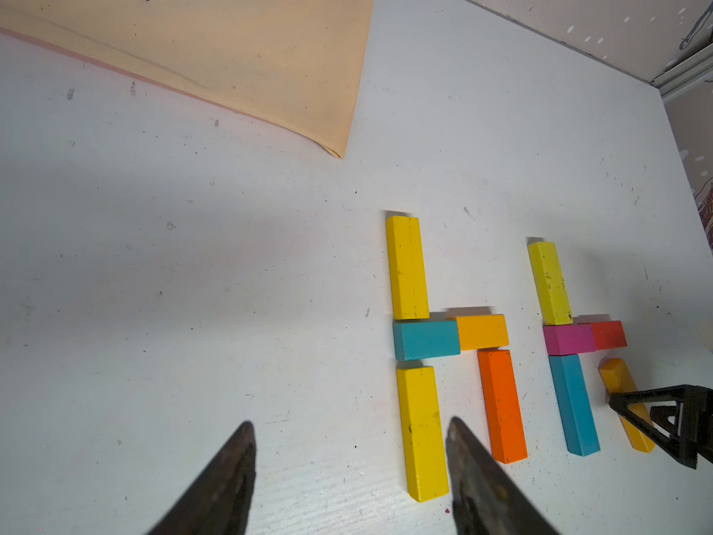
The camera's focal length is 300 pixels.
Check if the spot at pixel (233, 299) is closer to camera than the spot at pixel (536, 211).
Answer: yes
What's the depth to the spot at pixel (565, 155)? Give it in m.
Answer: approx. 0.442 metres
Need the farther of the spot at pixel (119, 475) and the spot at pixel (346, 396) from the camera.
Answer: the spot at pixel (346, 396)
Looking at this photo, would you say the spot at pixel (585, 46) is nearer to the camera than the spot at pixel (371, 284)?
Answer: no
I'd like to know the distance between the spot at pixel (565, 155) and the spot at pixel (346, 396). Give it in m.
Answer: approx. 0.447 metres
